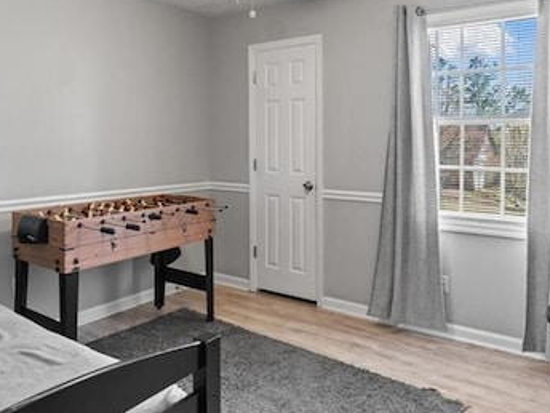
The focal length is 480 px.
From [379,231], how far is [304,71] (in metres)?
1.47

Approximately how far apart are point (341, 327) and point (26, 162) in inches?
97.7

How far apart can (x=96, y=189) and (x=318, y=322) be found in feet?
6.50

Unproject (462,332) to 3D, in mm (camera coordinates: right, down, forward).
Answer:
(1295, 855, 3215)

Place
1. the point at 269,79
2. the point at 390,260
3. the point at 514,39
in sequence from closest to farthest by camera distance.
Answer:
the point at 514,39 < the point at 390,260 < the point at 269,79

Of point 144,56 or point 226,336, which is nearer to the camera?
point 226,336

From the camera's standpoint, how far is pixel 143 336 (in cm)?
344

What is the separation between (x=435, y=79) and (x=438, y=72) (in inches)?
1.9

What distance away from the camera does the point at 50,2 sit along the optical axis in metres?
3.38

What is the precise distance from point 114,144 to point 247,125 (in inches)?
45.8

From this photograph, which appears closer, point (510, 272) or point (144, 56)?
point (510, 272)

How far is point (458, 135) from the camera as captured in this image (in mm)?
3184

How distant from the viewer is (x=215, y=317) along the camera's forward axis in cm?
376

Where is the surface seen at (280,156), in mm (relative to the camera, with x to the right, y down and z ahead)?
(63, -448, 4163)

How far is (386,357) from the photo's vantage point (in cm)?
302

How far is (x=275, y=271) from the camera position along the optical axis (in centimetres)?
427

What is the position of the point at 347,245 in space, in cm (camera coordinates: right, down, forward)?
(59, 31, 378)

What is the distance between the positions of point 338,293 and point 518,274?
4.60 ft

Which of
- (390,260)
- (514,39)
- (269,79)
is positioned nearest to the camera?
(514,39)

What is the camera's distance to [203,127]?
15.1 feet

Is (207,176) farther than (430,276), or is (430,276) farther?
(207,176)

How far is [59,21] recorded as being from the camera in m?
3.45

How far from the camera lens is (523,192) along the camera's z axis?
9.67ft
